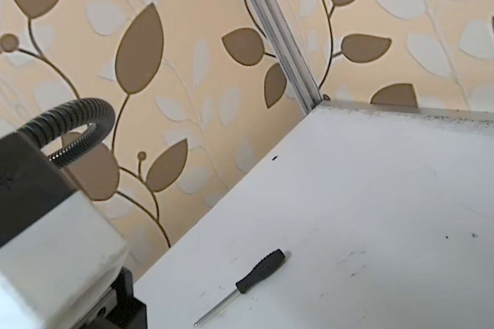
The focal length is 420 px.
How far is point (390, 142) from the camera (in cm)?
62.3
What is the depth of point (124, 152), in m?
0.748
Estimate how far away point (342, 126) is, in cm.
72.4
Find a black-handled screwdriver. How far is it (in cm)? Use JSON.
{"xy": [274, 260], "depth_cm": 54.7}
